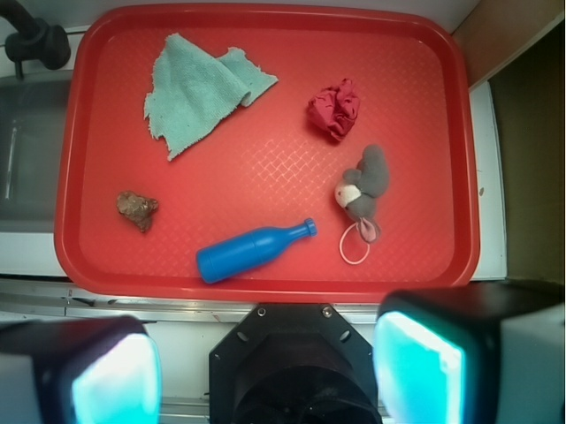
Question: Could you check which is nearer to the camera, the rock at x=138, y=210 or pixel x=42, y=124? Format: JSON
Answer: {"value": "rock at x=138, y=210"}

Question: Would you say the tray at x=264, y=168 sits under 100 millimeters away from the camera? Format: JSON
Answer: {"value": false}

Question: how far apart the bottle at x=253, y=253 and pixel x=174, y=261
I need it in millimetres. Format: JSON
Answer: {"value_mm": 81}

